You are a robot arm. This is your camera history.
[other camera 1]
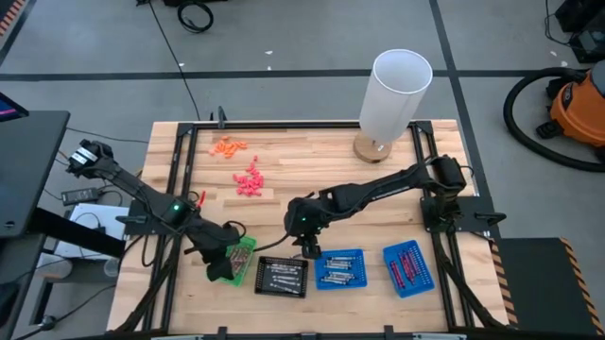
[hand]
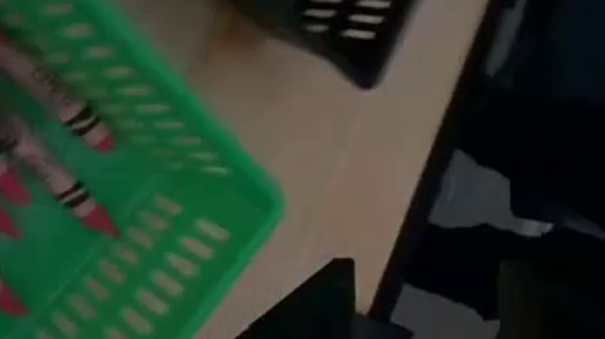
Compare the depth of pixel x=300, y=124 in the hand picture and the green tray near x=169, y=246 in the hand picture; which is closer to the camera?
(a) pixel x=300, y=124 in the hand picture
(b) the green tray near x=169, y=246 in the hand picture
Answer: b
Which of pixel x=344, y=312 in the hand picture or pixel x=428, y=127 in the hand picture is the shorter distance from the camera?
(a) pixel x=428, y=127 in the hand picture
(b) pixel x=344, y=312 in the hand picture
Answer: b
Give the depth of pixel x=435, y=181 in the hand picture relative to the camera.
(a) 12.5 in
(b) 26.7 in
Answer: a
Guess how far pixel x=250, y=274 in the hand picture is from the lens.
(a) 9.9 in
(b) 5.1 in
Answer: a
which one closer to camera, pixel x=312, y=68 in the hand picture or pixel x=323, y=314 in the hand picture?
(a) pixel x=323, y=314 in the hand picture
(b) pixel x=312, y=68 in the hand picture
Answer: a
